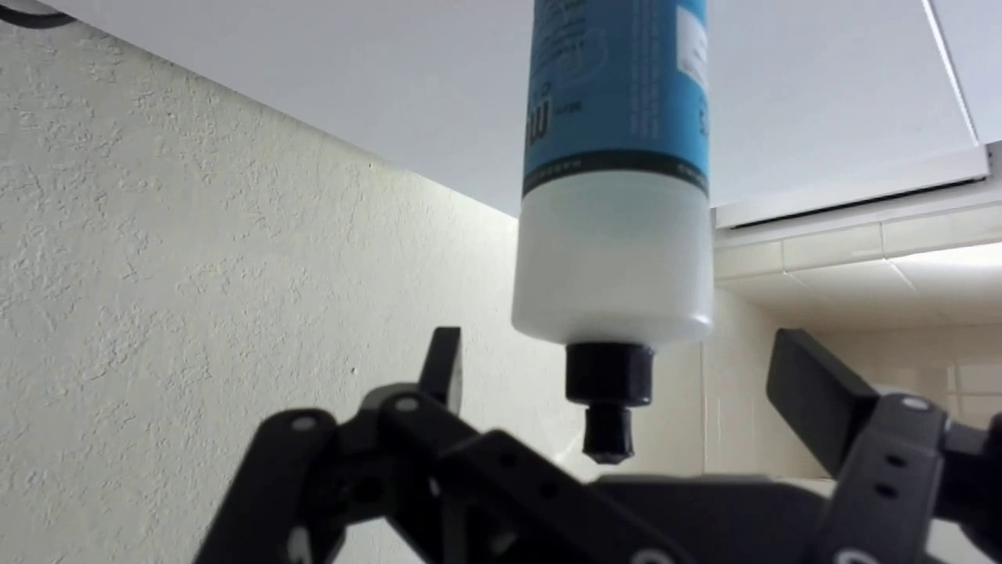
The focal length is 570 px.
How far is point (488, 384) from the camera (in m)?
0.685
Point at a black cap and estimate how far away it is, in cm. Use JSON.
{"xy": [609, 377], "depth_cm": 16.8}
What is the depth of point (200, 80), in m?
0.489
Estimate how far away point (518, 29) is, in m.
0.297
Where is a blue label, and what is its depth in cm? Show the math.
Position in the image: (618, 85)
Edges: (528, 96), (707, 98)
Span in the image = sqrt((707 - 528)**2 + (98 - 96)**2) = 179 px
True span ~ 5.8 cm
Distance = focal length * true span / span in the image = 570 * 5.8 / 179 = 18.5 cm
